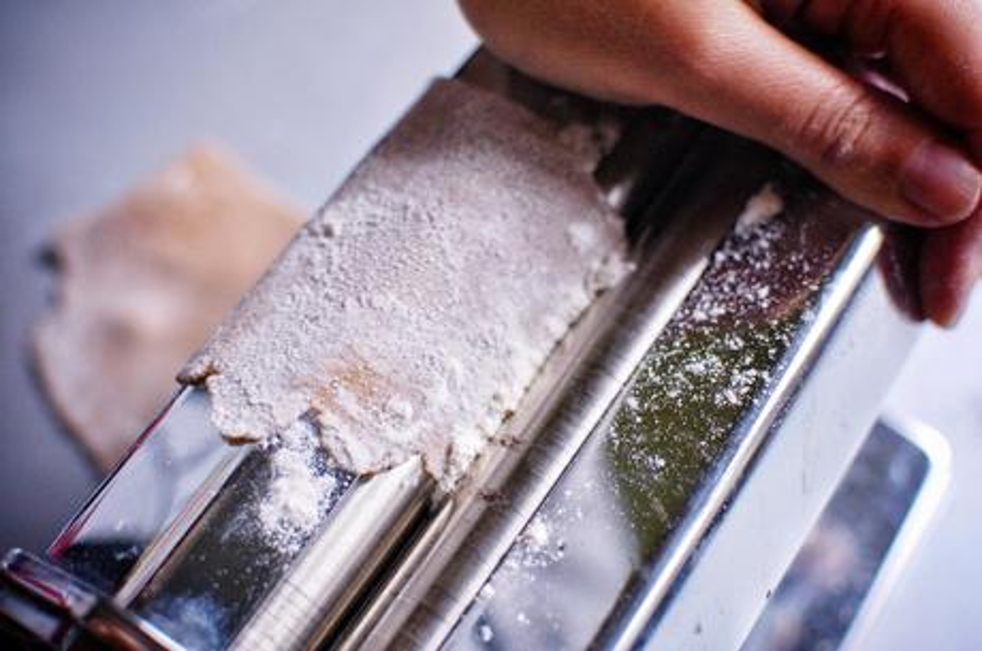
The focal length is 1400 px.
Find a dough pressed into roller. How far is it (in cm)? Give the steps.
Pixel: (421, 291)
Edge pixels: (250, 440), (575, 154)
Size in the image = √((575 − 250)² + (440 − 154)²) = 433 px
Actual size ≈ 10.5 cm
Depth = focal length × actual size ÷ size in the image = 1400 × 10.5 ÷ 433 = 33.9 cm
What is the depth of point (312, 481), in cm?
31.9
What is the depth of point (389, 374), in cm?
33.0
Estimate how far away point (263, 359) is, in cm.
33.2
